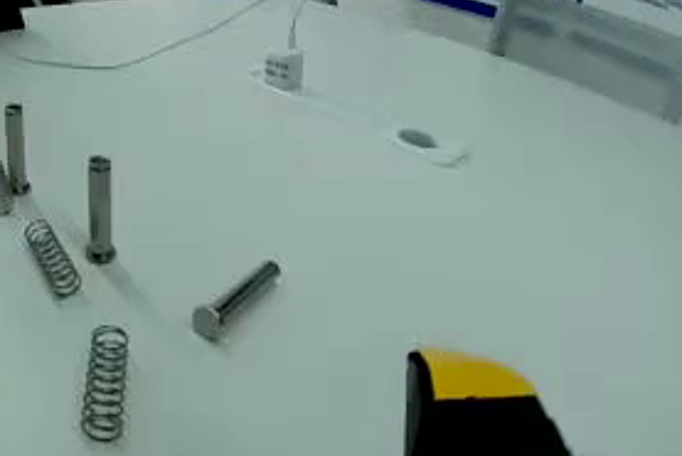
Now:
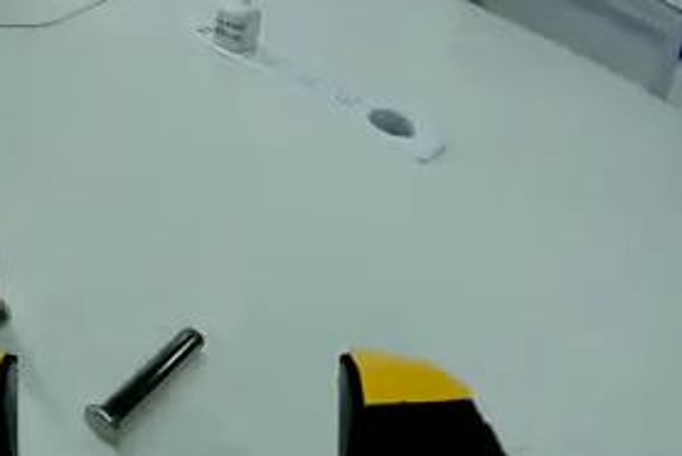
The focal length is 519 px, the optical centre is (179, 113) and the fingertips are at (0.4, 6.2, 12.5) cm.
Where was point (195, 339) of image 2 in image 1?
[274, 269]
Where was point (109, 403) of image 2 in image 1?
[215, 304]
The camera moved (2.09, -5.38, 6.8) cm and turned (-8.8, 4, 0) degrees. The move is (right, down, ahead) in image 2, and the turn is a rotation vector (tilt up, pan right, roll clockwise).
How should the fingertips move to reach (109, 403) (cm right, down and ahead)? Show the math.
Match in image 1: (215, 304)
Lens distortion: too large to triangulate
Estimated depth ≈ 16.7 cm
Right of the camera ≈ -2.6 cm
Down from the camera ≈ 10.5 cm
Offset = (right, down, depth) - fingertips = (-2.6, 10.5, 16.7) - (0.4, 6.2, 12.5) = (-3.0, 4.3, 4.2) cm
Between the fingers? no
